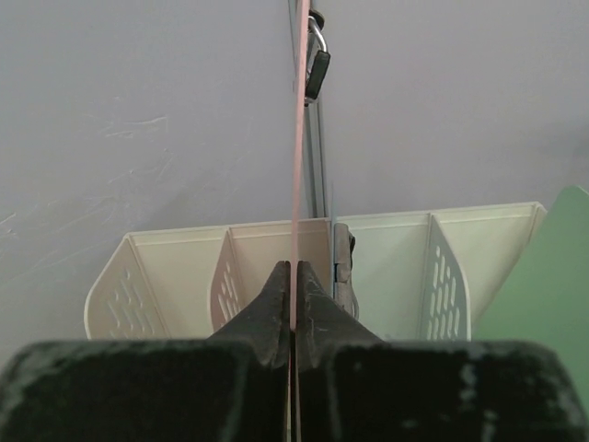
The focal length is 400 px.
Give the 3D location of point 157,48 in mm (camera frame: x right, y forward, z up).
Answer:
(-127, 368, 161)

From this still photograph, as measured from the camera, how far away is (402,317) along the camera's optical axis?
1.157 ft

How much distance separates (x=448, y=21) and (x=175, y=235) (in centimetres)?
46.1

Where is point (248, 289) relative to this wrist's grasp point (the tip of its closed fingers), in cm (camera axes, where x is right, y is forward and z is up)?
(-4.0, 18.5, -4.0)

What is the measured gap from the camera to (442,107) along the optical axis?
1.918 ft

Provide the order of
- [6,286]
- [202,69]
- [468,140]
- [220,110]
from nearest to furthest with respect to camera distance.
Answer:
[6,286]
[202,69]
[220,110]
[468,140]

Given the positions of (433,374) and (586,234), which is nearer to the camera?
(433,374)

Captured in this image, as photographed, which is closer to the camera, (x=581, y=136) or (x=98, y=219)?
(x=98, y=219)

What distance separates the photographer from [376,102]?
0.621m

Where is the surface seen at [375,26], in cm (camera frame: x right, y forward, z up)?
(11.7, 56.4, 27.9)

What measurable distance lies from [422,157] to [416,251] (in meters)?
0.363

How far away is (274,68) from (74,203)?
1.156 feet

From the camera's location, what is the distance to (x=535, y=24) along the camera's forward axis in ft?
1.599

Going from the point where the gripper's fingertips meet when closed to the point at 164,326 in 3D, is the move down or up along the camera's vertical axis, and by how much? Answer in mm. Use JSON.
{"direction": "down", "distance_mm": 77}

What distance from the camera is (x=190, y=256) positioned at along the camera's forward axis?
12.64 inches

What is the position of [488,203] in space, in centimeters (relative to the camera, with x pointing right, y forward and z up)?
(31.4, 63.3, 2.8)

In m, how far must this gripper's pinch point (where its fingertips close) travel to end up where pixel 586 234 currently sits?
0.202

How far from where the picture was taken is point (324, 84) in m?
0.640

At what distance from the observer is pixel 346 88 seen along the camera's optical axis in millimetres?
629

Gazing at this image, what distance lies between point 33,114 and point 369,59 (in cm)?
46.2

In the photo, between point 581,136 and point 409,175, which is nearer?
point 581,136

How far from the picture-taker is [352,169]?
0.701 m

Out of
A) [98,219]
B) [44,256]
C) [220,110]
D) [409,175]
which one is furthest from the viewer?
[409,175]

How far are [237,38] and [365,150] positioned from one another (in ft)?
0.956

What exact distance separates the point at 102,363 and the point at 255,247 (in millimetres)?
282

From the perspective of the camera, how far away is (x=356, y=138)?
66.6cm

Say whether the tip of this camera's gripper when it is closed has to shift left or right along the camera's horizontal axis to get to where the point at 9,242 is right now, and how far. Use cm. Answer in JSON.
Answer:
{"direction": "left", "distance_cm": 20.0}
